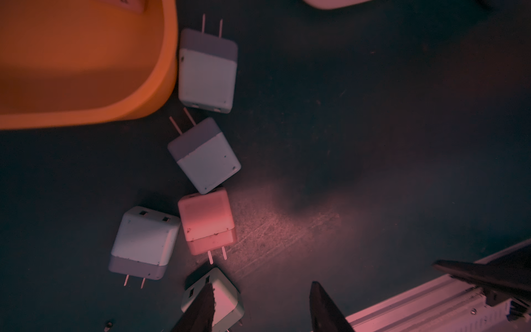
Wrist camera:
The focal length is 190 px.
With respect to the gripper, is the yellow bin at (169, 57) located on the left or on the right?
left
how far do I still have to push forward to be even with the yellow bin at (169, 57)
5 centimeters
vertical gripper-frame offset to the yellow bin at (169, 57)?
up: 10 centimeters
